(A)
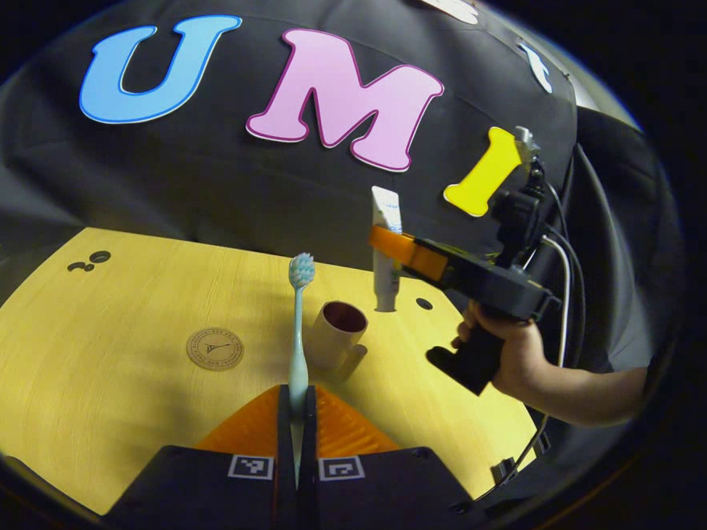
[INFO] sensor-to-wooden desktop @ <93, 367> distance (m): 0.180
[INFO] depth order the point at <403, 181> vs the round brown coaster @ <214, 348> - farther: point at <403, 181>
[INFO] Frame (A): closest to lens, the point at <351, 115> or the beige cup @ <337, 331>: beige cup @ <337, 331>
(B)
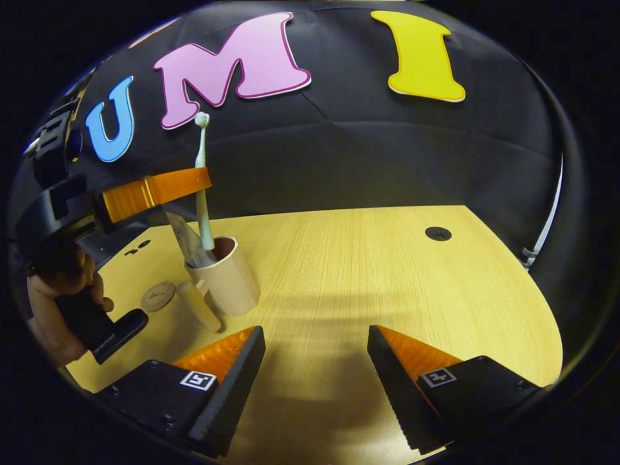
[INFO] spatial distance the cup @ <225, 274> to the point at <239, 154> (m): 0.330
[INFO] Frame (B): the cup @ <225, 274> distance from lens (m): 0.227
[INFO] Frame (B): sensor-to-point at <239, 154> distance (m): 0.423
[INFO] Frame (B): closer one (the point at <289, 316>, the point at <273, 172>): point at <289, 316>
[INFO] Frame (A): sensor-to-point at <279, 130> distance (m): 0.425
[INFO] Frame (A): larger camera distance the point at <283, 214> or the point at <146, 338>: point at <283, 214>
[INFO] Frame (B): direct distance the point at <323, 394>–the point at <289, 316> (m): 0.126
